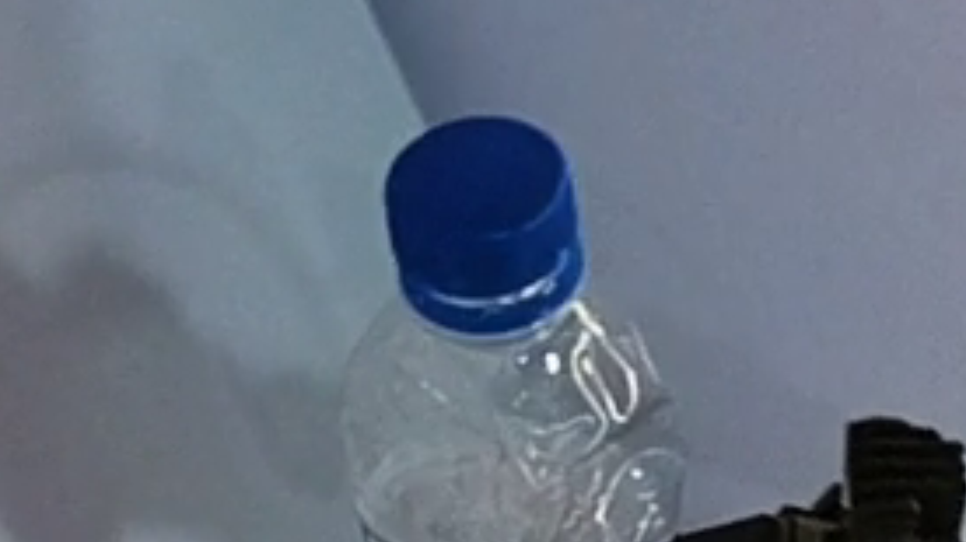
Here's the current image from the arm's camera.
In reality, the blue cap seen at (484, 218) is 0.03 metres wide.
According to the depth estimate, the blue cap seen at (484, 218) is 0.18 metres from the camera.
